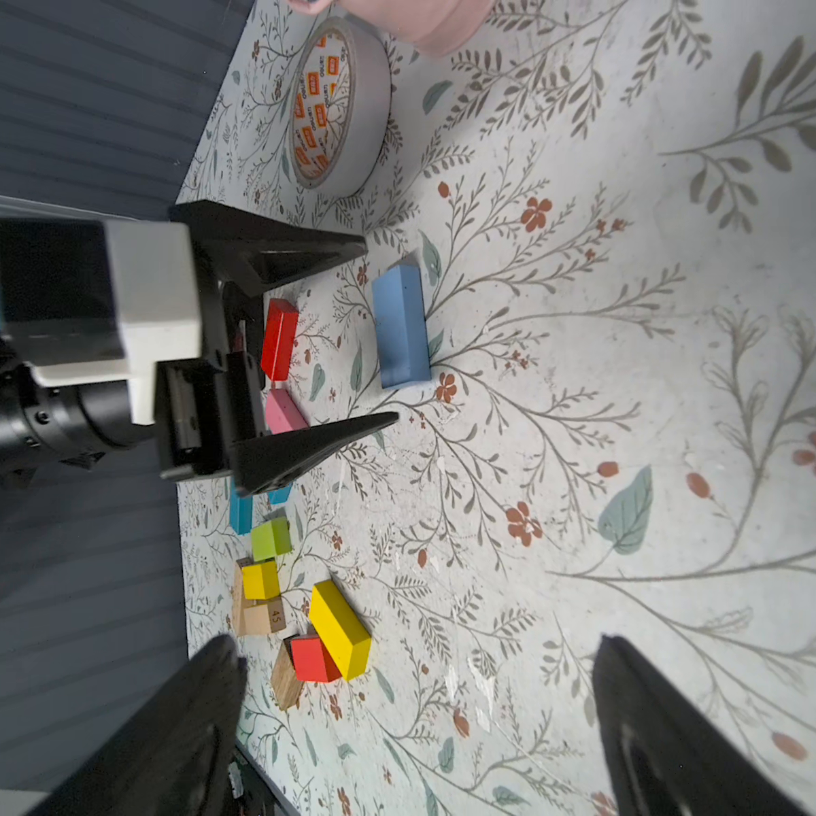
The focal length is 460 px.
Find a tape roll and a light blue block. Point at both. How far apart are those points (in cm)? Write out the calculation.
Tape roll: pixel (316, 145), depth ≈ 33.3 cm
Light blue block: pixel (398, 290), depth ≈ 24.9 cm
Offset in the image plane ≈ 13.3 cm
Depth offset = 33.3 - 24.9 = 8.4 cm
Total distance = √(offset in the image plane² + depth offset²) = √(13.3² + 8.4²) = 15.7 cm
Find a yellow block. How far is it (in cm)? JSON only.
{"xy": [343, 636], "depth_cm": 31.0}
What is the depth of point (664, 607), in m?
0.159
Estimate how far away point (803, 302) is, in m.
0.127
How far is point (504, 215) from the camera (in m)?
0.209
